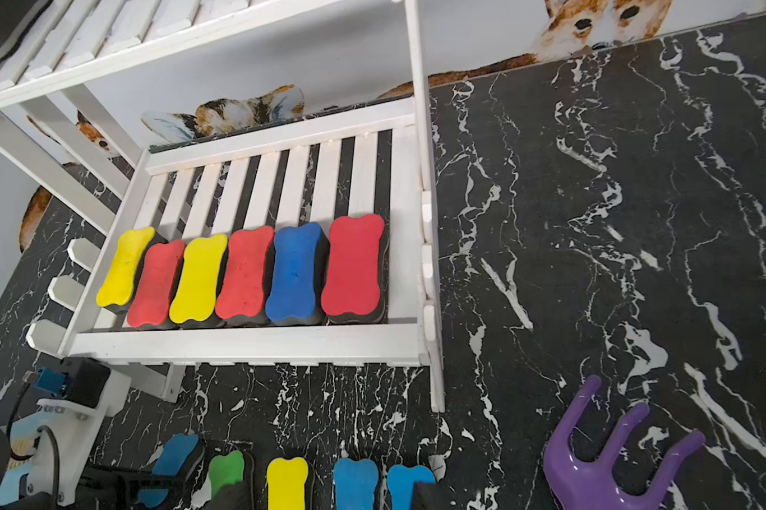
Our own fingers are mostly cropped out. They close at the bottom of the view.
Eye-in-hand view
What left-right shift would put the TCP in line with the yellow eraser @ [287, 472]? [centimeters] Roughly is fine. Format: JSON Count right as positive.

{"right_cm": -4}

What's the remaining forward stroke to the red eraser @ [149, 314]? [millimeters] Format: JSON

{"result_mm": 181}

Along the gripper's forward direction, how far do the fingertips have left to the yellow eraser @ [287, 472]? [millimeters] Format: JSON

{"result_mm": 166}

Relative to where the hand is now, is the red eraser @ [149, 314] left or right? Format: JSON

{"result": "left"}

